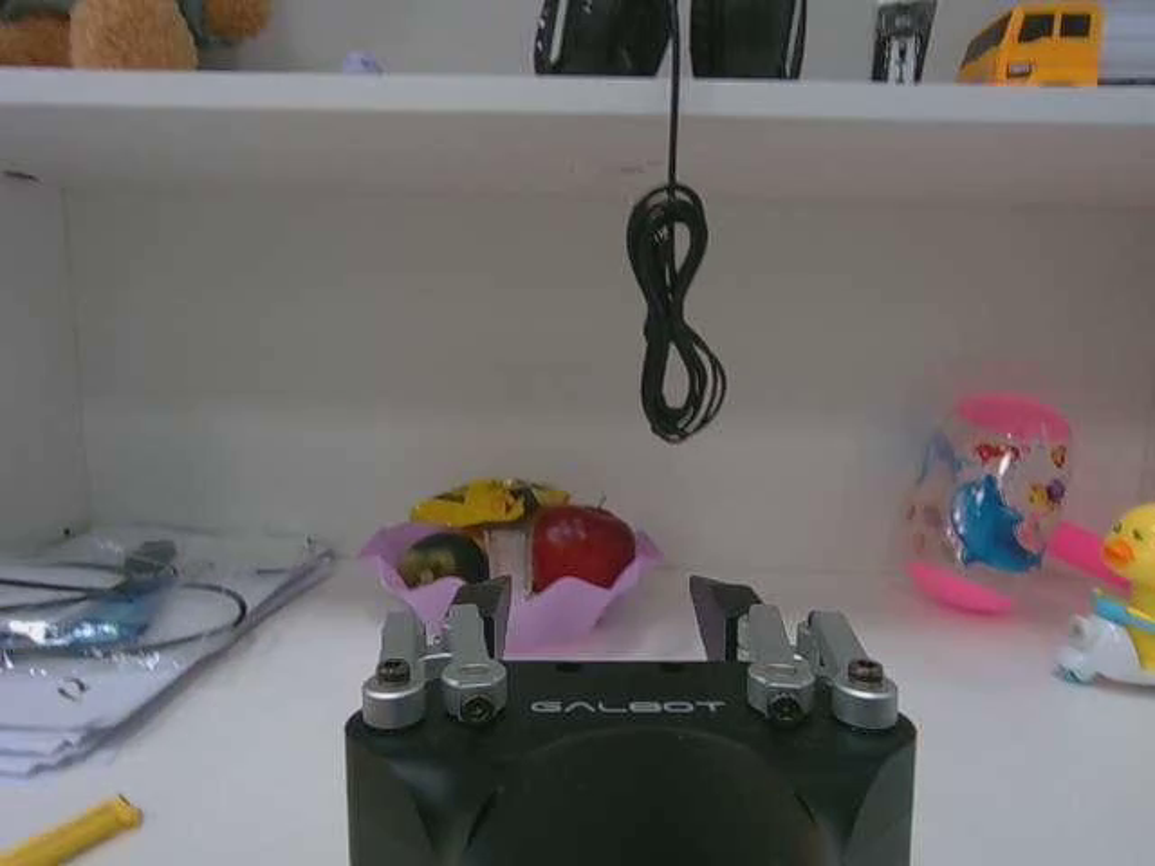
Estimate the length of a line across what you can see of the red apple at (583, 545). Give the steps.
True size ≈ 7.8 cm
Edge pixels: (529, 550), (635, 542)
Size in the image = √((635 - 529)² + (550 - 542)²) = 106 px
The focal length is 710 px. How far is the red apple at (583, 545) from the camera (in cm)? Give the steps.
Distance from the camera = focal length · true size / size in the image = 710 · 7.8 / 106 = 52.2 cm
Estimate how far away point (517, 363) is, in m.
0.62
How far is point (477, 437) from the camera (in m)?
0.64
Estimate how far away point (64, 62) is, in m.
0.47
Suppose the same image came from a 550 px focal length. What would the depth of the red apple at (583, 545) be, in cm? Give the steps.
Distance from the camera = focal length · true size / size in the image = 550 · 7.8 / 106 = 40.5 cm
